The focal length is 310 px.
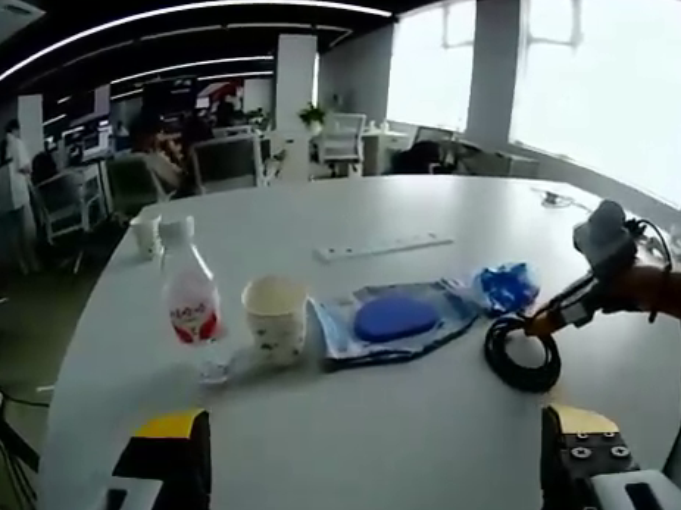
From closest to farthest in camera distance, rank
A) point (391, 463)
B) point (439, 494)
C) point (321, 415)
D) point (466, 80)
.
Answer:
point (439, 494) → point (391, 463) → point (321, 415) → point (466, 80)

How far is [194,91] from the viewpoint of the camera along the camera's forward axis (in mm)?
2625

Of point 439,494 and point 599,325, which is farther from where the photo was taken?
point 599,325

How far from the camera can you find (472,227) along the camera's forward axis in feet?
2.361

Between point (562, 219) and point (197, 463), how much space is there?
1.135 m

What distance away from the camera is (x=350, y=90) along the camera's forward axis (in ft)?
16.492

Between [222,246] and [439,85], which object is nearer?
[222,246]

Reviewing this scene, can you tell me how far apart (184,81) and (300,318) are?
3.316m

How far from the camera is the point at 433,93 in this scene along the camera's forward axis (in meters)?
3.360

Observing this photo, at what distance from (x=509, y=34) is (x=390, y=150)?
1835 mm

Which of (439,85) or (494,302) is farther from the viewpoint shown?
(439,85)

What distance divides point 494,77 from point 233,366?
3.263 m

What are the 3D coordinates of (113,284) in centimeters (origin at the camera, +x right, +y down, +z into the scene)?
(-42.5, 4.3, 46.5)

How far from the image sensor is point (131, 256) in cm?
56.5

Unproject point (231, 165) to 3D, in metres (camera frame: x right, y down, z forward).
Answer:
(-0.677, -0.561, 1.793)

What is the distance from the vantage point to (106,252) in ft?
7.217

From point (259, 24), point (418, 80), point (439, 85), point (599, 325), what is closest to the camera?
point (599, 325)

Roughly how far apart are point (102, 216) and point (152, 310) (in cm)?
310.4

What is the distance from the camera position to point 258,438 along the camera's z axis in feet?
0.778

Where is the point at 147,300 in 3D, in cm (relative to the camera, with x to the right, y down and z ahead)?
(-31.0, 6.5, 42.4)

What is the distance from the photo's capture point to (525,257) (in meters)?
0.575

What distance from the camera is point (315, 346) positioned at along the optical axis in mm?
352

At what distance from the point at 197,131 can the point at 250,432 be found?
6.109 feet
